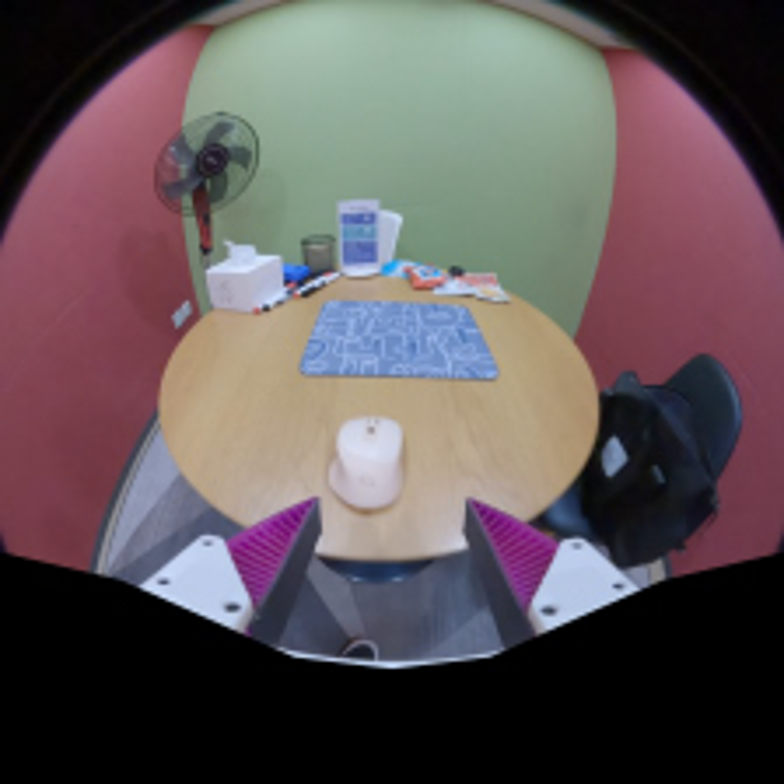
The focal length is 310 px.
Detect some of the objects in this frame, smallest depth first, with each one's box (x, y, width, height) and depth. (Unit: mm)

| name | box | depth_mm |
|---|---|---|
| blue patterned mat | [301, 301, 196, 77] | 506 |
| white tissue box | [206, 256, 78, 56] | 549 |
| orange snack packet | [406, 266, 42, 24] | 689 |
| white wall socket | [172, 301, 20, 28] | 1445 |

